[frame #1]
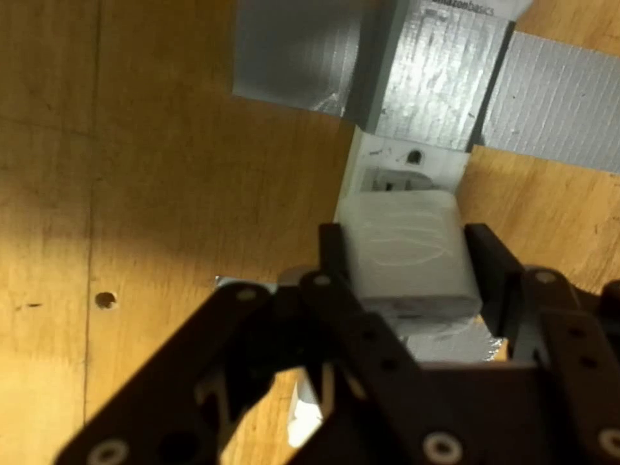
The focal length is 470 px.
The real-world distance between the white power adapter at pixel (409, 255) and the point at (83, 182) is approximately 146 millimeters.
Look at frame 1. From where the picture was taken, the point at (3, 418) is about 260 millimeters away.
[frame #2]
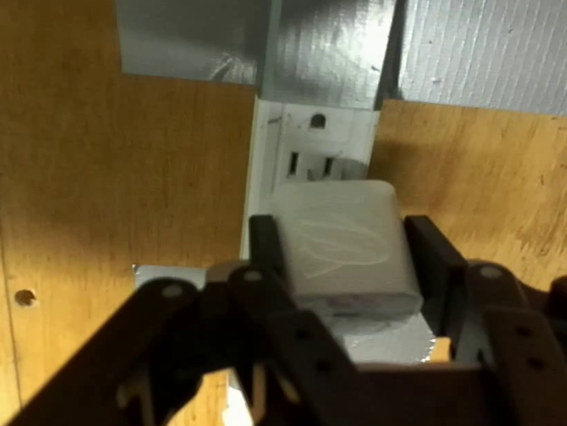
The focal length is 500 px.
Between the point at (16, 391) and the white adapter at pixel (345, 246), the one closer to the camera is the white adapter at pixel (345, 246).
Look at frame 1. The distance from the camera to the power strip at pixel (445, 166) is 182 millimeters.
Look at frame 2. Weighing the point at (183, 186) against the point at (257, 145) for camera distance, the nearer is the point at (257, 145).
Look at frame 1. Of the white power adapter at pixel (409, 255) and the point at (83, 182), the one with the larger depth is the point at (83, 182).
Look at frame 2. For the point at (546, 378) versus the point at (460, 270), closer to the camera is the point at (546, 378).
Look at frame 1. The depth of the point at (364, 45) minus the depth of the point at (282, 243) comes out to -34 millimeters.
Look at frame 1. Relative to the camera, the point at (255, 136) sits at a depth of 204 millimeters.
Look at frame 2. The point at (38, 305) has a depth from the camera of 234 millimeters.
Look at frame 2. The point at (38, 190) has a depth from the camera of 211 millimeters.
